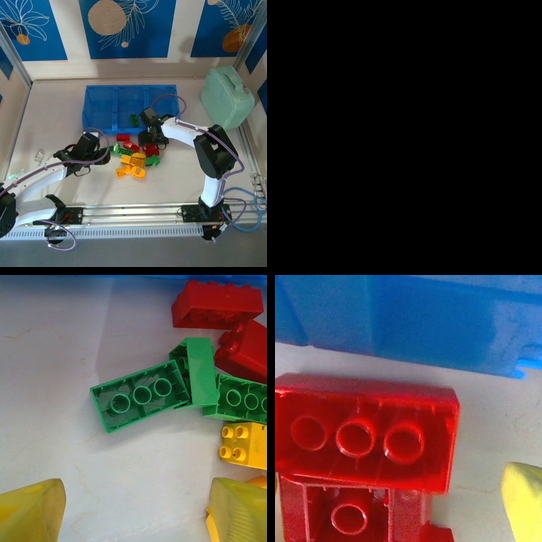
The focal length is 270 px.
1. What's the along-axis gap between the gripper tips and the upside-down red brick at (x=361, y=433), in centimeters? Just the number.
0.5
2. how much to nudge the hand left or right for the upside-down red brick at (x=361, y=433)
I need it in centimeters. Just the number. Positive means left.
1.0
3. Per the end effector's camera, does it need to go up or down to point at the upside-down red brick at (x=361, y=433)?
up
